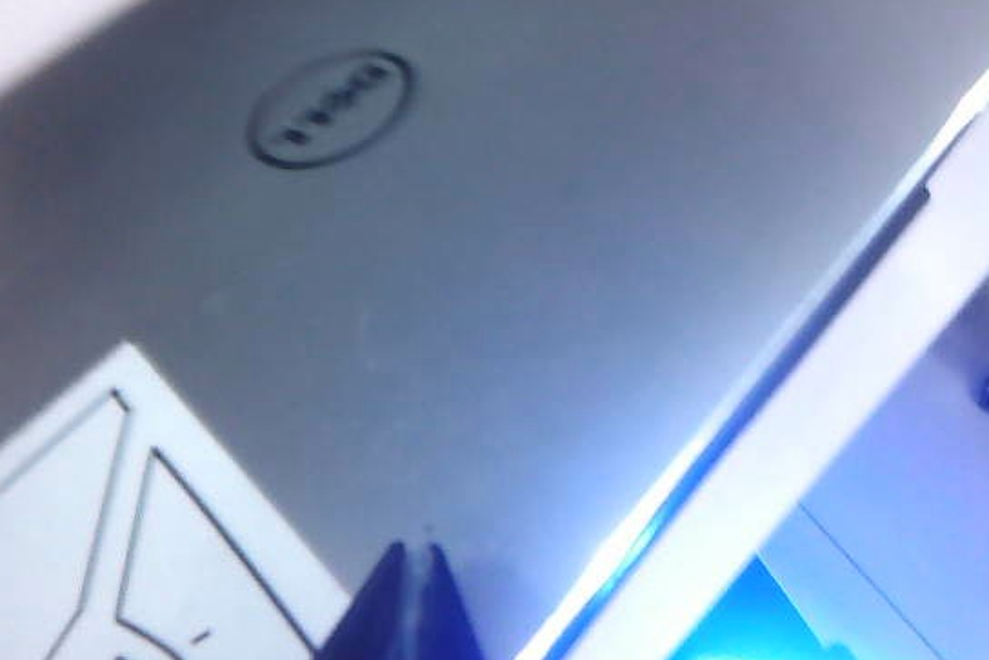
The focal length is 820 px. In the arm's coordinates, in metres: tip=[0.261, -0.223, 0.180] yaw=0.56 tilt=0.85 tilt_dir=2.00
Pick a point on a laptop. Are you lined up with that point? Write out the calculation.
Laptop: pixel (457, 186)
Where the gripper would land if lowered straight down: (379, 545)
Gap right in the picture ≈ 0.009 m
Gap up in the picture ≈ 0.070 m
Picture right, in the arm's axes = (cos(yaw), sin(yaw)) = (cos(0.56), sin(0.56)) = (0.847, 0.531)
Picture up, in the arm's axes = (-sin(yaw), cos(yaw)) = (-0.531, 0.847)
Move = gap right × picture right + gap up × picture up = 0.009 × (0.847, 0.531) + 0.070 × (-0.531, 0.847) = (-0.030, 0.064) m
Target = tip + move = (0.261, -0.223) + (-0.030, 0.064) = (0.231, -0.159) m
Length of the move = √((-0.030)² + 0.064²) = 0.071 m
Lined up (within 0.02 m)? 0.071 ≥ 0.02, so no
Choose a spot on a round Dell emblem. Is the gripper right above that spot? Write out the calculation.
Round Dell emblem: pixel (340, 100)
Where the gripper would land if lowered straight down: (379, 545)
Gap right in the picture ≈ -0.018 m
Gap up in the picture ≈ 0.100 m
Picture right, in the arm's axes = (cos(yaw), sin(yaw)) = (cos(0.56), sin(0.56)) = (0.847, 0.531)
Picture up, in the arm's axes = (-sin(yaw), cos(yaw)) = (-0.531, 0.847)
Move = gap right × picture right + gap up × picture up = -0.018 × (0.847, 0.531) + 0.100 × (-0.531, 0.847) = (-0.068, 0.075) m
Target = tip + move = (0.261, -0.223) + (-0.068, 0.075) = (0.193, -0.148) m
Length of the move = √((-0.068)² + 0.075²) = 0.101 m
Lined up (within 0.02 m)? 0.101 ≥ 0.02, so no
